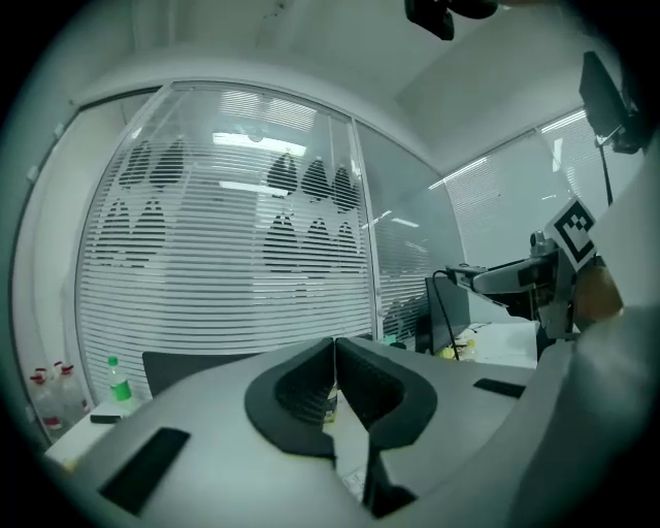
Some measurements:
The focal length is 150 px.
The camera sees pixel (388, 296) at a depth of 29 in.
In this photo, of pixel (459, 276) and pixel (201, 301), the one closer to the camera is pixel (459, 276).
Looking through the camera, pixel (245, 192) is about 21 in away.
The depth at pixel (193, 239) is 16 in.
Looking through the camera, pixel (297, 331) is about 20 in away.
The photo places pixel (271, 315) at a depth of 20 in.
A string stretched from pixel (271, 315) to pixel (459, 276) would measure 20 in.
